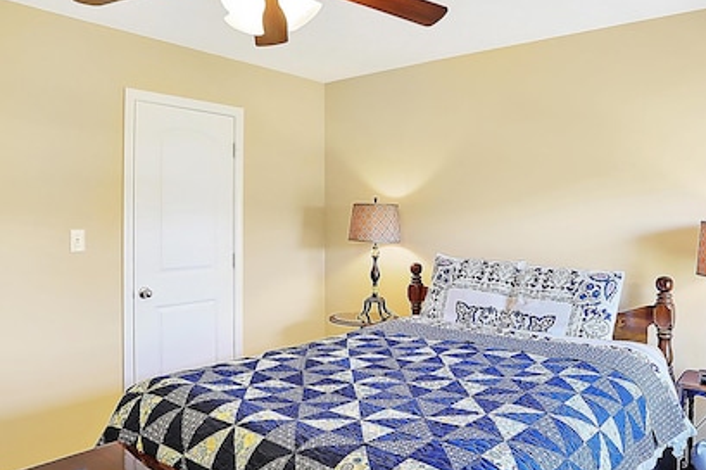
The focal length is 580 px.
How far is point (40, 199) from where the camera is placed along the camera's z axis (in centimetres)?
308

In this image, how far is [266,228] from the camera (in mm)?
4172

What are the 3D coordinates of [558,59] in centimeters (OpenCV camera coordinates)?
(120, -102, 335)

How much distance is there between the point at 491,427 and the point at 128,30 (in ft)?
9.59

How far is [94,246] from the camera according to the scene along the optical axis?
10.8ft

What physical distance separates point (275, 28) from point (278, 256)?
7.62 feet

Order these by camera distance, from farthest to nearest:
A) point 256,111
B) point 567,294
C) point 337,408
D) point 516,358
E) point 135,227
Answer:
point 256,111, point 135,227, point 567,294, point 516,358, point 337,408

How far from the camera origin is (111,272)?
3.35m

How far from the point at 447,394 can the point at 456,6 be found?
1.91 metres

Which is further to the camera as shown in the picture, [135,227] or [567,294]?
[135,227]

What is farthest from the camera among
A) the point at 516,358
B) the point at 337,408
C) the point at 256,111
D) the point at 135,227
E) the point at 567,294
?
the point at 256,111

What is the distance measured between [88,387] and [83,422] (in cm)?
18

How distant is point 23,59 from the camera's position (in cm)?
301

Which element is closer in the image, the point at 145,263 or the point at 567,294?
the point at 567,294

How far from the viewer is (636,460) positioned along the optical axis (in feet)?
6.68

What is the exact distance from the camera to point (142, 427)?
79.2 inches

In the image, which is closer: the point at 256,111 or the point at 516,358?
the point at 516,358

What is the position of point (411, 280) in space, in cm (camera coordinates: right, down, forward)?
(40, 31, 393)

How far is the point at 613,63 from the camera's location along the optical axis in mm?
3141

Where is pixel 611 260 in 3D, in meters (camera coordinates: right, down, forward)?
(1.43, 0.14, 3.15)

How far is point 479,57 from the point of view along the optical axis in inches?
145

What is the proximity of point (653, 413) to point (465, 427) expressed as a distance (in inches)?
42.1

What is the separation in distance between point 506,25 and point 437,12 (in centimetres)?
130
